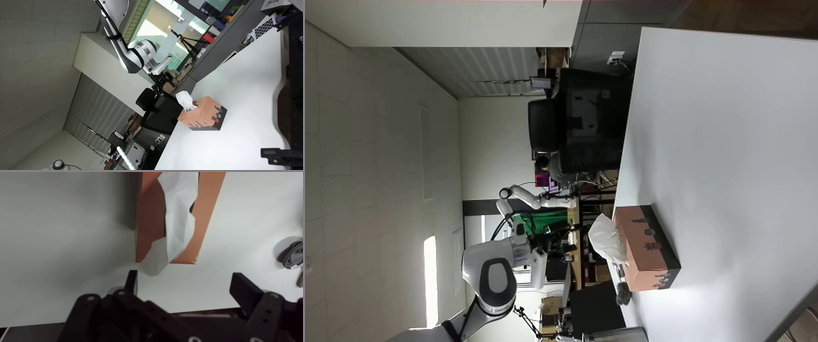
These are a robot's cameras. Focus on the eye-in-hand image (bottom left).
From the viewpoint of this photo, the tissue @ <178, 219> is 0.173 m away.
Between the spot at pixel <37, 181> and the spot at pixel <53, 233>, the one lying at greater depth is the spot at pixel <53, 233>.
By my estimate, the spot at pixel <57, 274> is 0.463 m from the camera.
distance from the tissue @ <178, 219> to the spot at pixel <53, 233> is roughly 0.331 m
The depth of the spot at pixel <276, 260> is 0.531 m.
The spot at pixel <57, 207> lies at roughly 0.359 m from the camera.
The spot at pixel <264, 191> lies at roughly 0.390 m from the camera.
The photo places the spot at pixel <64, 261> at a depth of 0.441 m.
